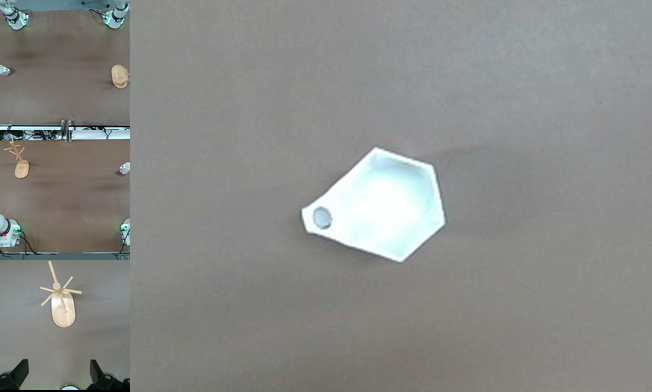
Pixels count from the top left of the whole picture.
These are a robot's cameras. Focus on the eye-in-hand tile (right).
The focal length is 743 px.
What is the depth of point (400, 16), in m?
0.64
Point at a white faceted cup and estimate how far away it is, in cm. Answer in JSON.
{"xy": [379, 207], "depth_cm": 64.1}
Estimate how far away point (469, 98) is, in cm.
64.5
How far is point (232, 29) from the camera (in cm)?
63.5
